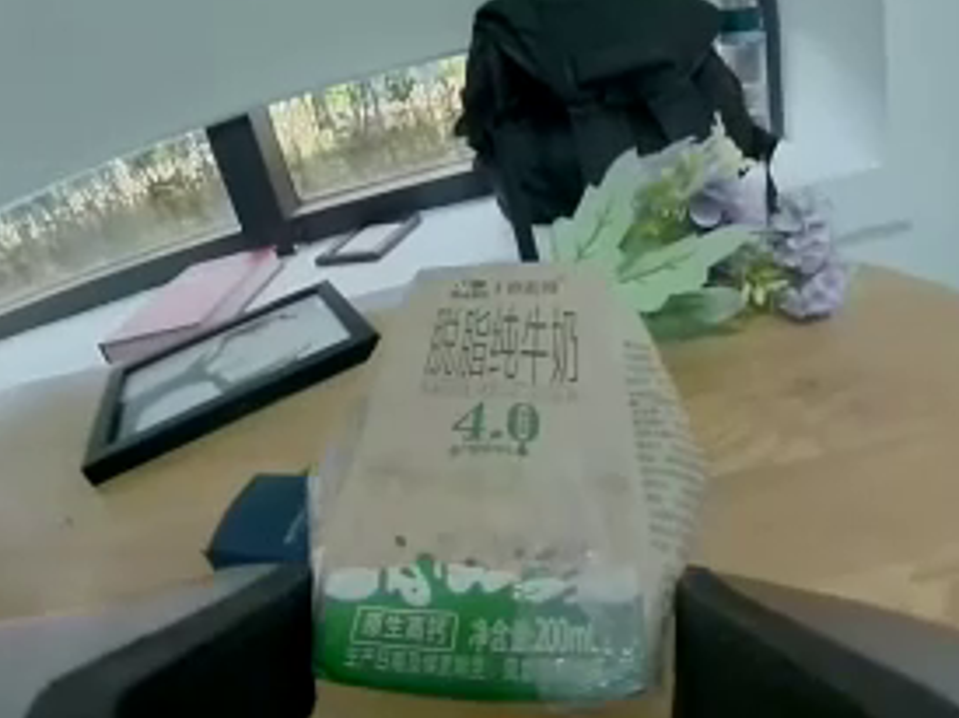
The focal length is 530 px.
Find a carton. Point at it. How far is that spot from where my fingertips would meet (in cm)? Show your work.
Where the fingertips would meet: pixel (464, 579), depth ≈ 10.7 cm
Carton: pixel (505, 474), depth ≈ 9.4 cm
Forward = object depth − fingertip depth = 9.4 − 10.7 = -1.3 cm
Right of the fingertips ≈ 0.9 cm
Down from the fingertips ≈ -2.7 cm
Distance = √(forward² + right² + down²) = √((-1.3)² + 0.9² + (-2.7)²) = 3.1 cm
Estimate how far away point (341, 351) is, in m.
0.33
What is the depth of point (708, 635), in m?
0.07
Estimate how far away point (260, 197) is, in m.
0.78
